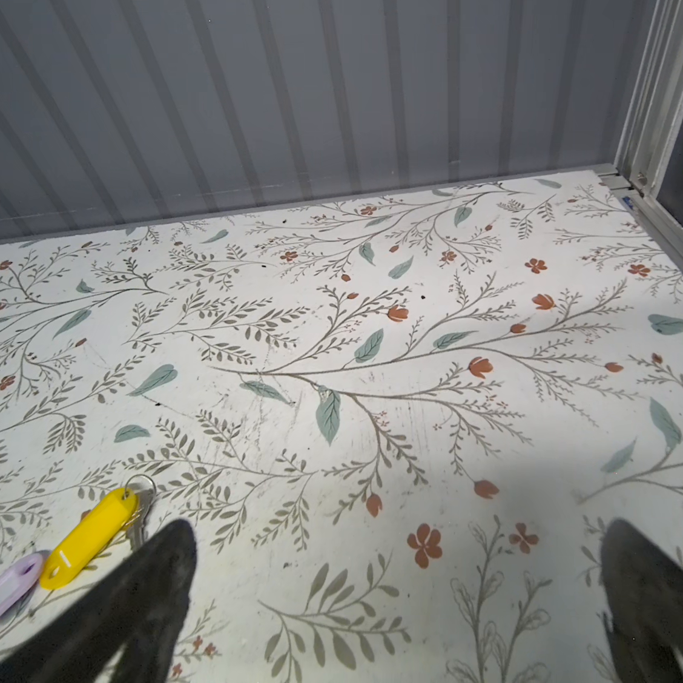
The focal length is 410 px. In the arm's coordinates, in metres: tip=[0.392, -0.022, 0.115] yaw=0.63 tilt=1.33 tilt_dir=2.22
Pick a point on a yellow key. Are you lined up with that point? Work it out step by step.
Yellow key: pixel (103, 522)
Spot straight below the gripper: (424, 663)
Offset right in the picture ≈ -0.162 m
Offset up in the picture ≈ 0.053 m
Picture right, in the arm's axes = (cos(yaw), sin(yaw)) = (cos(0.63), sin(0.63)) = (0.808, 0.589)
Picture up, in the arm's axes = (-sin(yaw), cos(yaw)) = (-0.589, 0.808)
Move = offset right × picture right + offset up × picture up = -0.162 × (0.808, 0.589) + 0.053 × (-0.589, 0.808) = (-0.162, -0.053) m
Target = tip + move = (0.392, -0.022) + (-0.162, -0.053) = (0.230, -0.075) m
Length of the move = √((-0.162)² + (-0.053)²) = 0.170 m
Lined up (within 0.02 m)? 0.170 ≥ 0.02, so no
